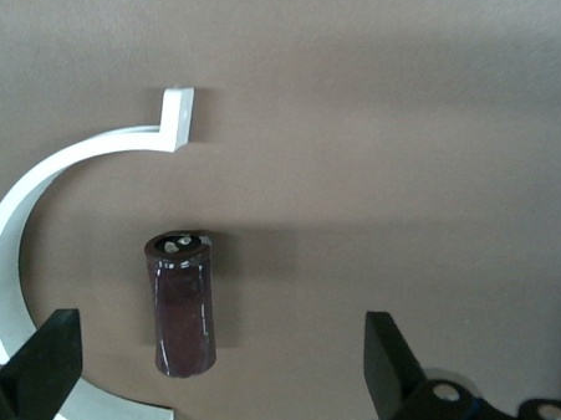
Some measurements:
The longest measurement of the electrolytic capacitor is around seven centimetres.
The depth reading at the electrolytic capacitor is twenty-one centimetres.
